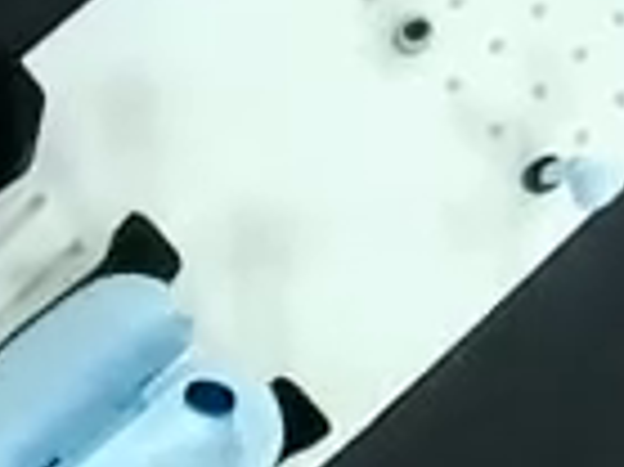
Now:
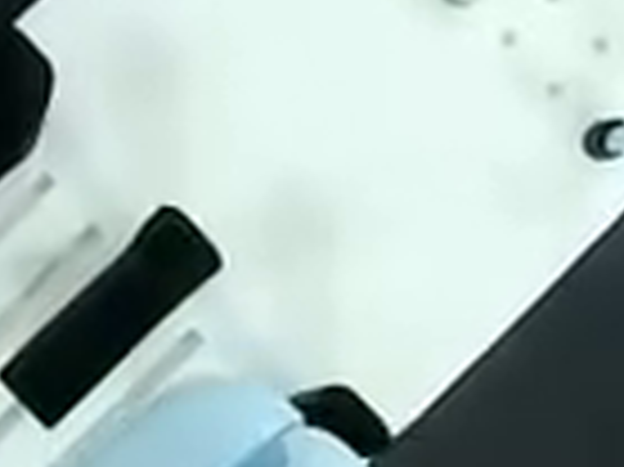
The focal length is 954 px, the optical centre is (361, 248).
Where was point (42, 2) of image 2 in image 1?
[42, 45]
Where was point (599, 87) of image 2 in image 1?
[538, 128]
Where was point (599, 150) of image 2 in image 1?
[536, 184]
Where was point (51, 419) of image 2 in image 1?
hidden
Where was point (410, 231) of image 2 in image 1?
[361, 255]
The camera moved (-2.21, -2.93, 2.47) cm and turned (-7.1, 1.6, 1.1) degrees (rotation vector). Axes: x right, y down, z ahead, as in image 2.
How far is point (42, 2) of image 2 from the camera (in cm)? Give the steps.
Same point in image 1: (42, 45)
Lens distortion: too large to triangulate
Estimated depth ≈ 25.0 cm
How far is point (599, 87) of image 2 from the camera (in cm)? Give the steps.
Same point in image 1: (538, 128)
Lens distortion: too large to triangulate
Estimated depth ≈ 26.9 cm
